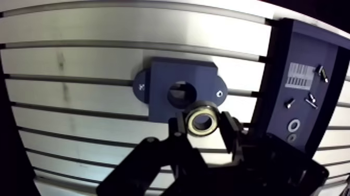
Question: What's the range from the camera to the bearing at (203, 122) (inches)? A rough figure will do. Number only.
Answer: 7

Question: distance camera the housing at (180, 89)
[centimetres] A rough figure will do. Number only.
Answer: 25

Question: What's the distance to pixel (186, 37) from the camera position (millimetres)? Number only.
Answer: 226

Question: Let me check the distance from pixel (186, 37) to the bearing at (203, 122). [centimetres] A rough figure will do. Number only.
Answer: 10

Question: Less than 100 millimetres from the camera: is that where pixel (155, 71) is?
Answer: No.

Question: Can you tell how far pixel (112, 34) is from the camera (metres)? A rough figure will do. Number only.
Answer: 0.22

